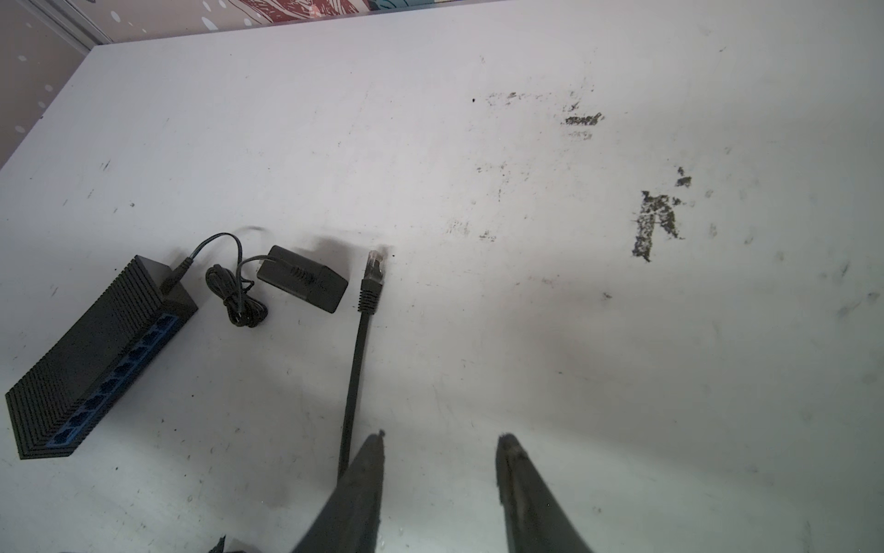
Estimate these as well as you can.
How far ahead of the fingertips, in the direction they point, is the switch at [91, 364]? Give it in inches. Round it. Just the number. 5
How far am I from the black plug at [372, 278], measured at the fingertips? Give it in inches. Round it. Just the number. 6
Determine the left-right offset of the small black block at [304, 285] from the fingertips. Give it in inches. Round it. Just the number. Positive means right. -3
